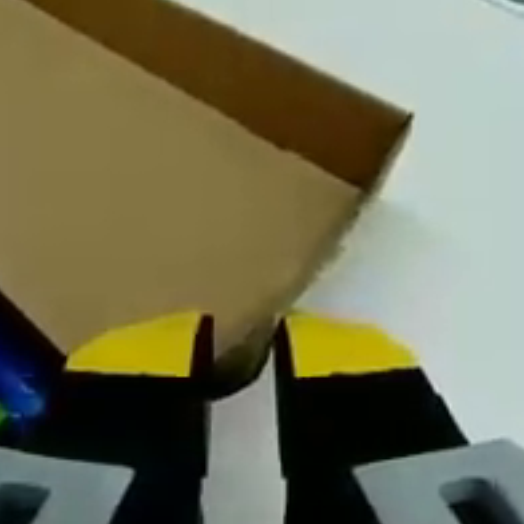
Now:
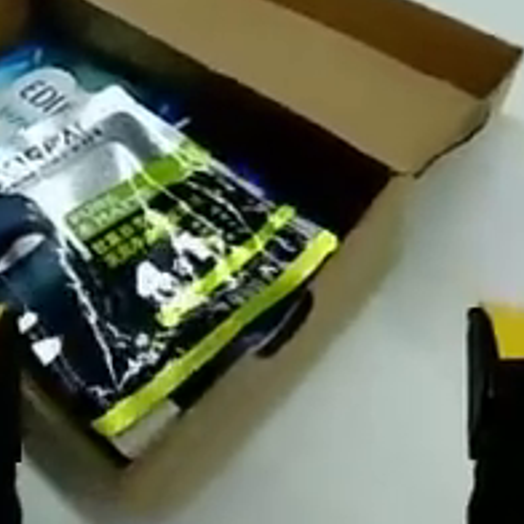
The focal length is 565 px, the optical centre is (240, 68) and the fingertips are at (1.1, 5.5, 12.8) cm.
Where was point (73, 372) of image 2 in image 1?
out of view
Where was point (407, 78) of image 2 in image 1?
[258, 157]
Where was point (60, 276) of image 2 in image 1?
out of view
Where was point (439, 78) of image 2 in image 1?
[302, 156]
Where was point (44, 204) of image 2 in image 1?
out of view
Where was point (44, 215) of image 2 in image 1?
out of view
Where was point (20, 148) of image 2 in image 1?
out of view
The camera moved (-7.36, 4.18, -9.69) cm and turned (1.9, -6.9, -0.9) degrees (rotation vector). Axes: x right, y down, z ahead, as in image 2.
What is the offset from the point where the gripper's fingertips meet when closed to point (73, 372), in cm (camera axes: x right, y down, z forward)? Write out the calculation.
In image 1: out of view, so can't triangulate
Depth ≈ 17.8 cm
Right of the camera ≈ -6.1 cm
Down from the camera ≈ 11.1 cm
From the fingertips = (right, down, depth) - fingertips = (-6.1, 11.1, 17.8) - (1.1, 5.5, 12.8) = (-7.2, 5.6, 5.0) cm
Is that point where the fingertips would close? no
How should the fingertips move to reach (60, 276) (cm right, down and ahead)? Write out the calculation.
In image 1: out of view, so can't triangulate
Depth ≈ 21.0 cm
Right of the camera ≈ -7.3 cm
Down from the camera ≈ 8.5 cm
From the fingertips = (right, down, depth) - fingertips = (-7.3, 8.5, 21.0) - (1.1, 5.5, 12.8) = (-8.4, 3.0, 8.2) cm
Is that point where the fingertips would close? no
